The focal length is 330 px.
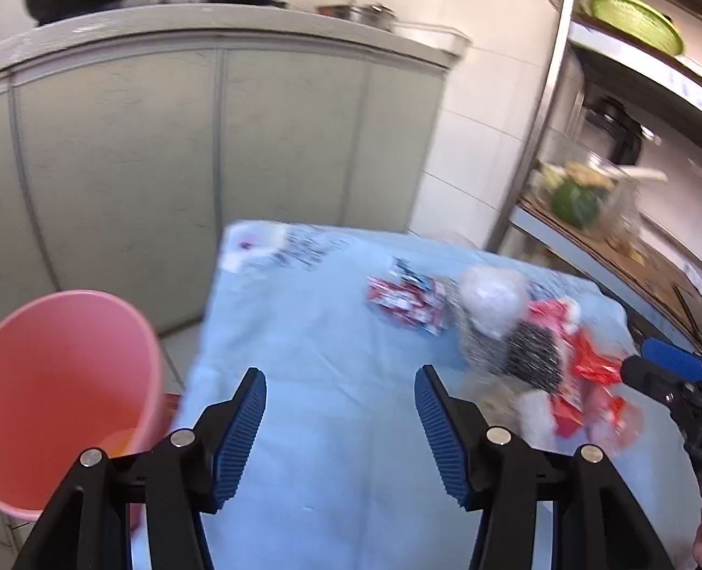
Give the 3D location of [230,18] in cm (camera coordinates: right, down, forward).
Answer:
(-21.2, -48.2, 42.3)

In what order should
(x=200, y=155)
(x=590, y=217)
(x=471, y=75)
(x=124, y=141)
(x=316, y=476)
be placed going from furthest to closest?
(x=471, y=75) > (x=200, y=155) > (x=590, y=217) > (x=124, y=141) > (x=316, y=476)

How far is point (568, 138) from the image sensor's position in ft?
1.520

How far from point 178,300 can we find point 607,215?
0.974 meters

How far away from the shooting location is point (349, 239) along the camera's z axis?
0.376 meters

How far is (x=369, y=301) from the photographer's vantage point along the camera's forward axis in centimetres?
32.2

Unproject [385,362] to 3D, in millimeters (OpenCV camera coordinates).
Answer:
(28, 64, 269)

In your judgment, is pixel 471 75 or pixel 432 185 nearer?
pixel 471 75

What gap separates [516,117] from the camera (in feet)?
2.713

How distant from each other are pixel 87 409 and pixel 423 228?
47.05 inches

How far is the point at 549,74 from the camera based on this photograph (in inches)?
16.48

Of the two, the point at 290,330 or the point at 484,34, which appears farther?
the point at 484,34

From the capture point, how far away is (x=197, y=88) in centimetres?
48.7

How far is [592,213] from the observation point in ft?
1.616

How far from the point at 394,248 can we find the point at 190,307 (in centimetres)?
61.0

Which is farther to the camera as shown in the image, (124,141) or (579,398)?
(124,141)

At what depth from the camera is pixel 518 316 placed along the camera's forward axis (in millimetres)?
246

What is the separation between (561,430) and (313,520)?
21.5 centimetres

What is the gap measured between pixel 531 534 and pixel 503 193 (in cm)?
108.3

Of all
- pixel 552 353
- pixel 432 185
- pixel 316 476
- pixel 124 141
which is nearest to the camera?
pixel 316 476

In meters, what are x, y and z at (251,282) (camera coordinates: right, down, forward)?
(-0.095, -0.003, 0.306)

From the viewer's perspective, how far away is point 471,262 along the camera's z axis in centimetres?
39.3

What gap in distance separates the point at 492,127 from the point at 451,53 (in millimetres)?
275
